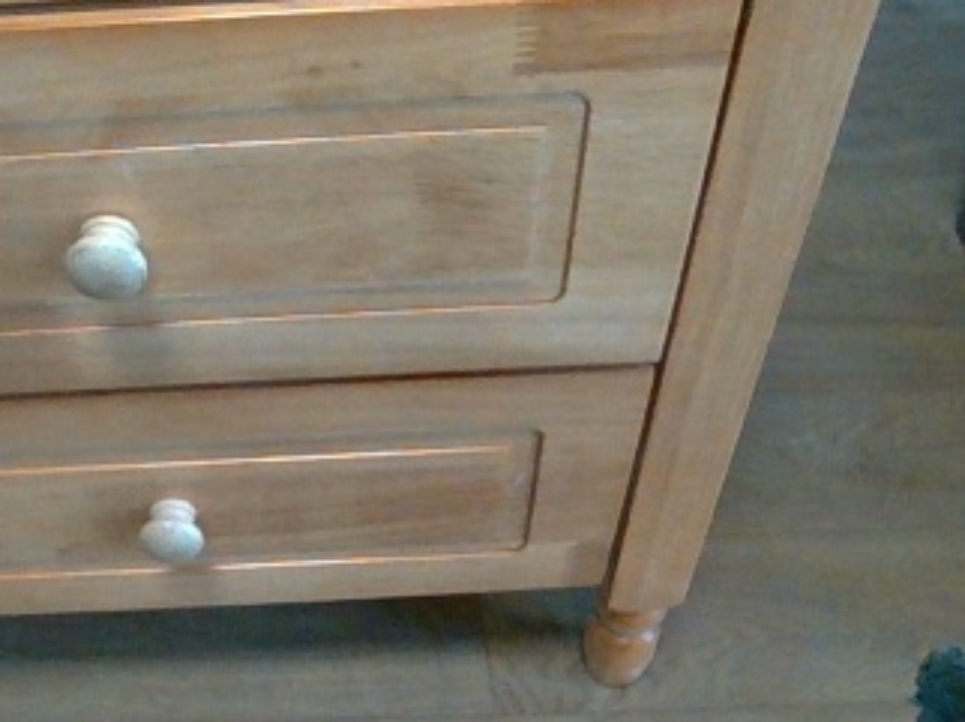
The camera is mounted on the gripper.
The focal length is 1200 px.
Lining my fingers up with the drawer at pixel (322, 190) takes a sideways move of 0.9 cm left.
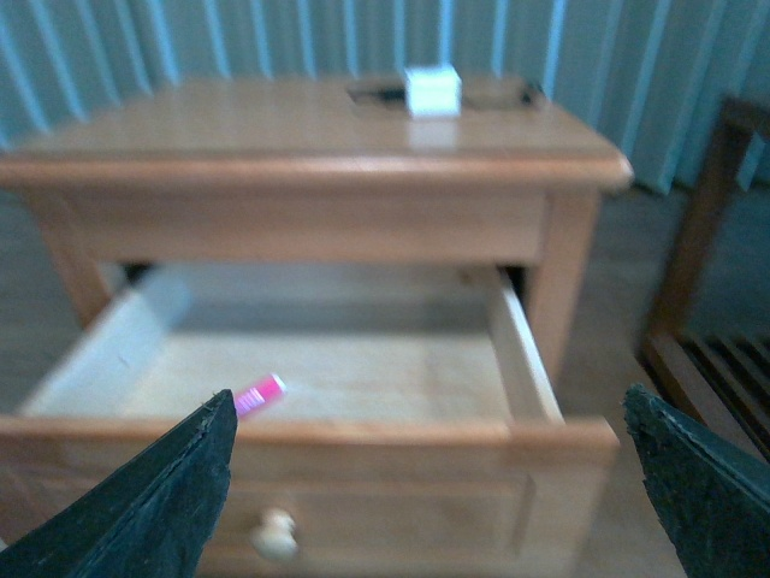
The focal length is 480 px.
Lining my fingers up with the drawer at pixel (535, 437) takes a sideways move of 6.8 cm right.
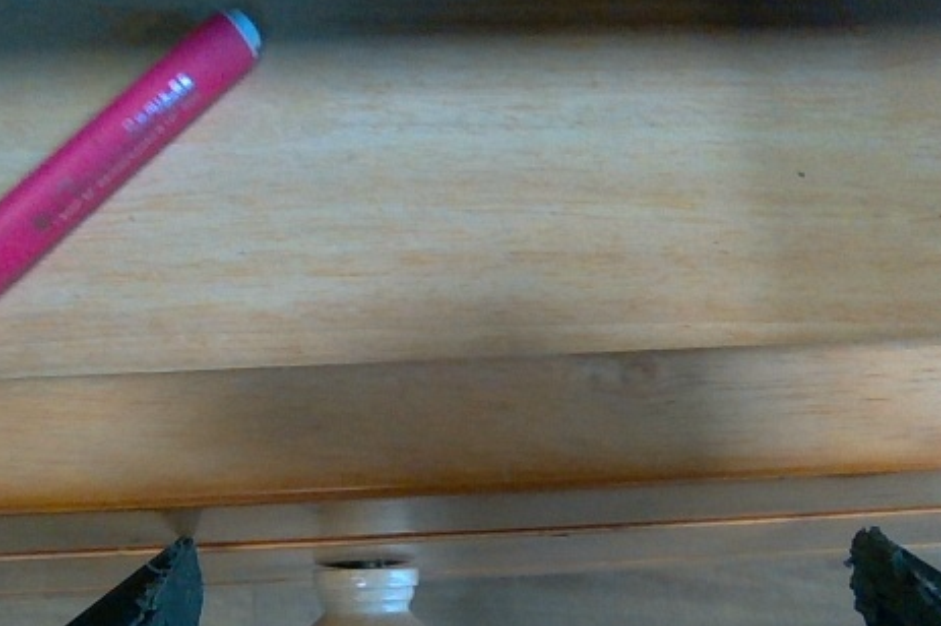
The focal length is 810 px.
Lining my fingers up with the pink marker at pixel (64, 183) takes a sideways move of 10.2 cm left.
